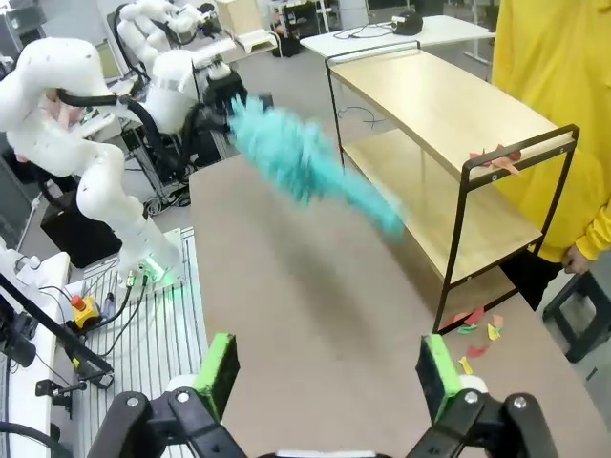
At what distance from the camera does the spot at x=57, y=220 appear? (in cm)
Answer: 192.8cm.
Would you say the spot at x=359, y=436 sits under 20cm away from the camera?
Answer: No.
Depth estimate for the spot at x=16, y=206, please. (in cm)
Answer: 290.8cm.
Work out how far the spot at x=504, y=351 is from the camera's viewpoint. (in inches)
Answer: 19.7in.
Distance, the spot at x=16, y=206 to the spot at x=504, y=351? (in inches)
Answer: 171.4in.
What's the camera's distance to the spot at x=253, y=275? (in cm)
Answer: 73.9cm.
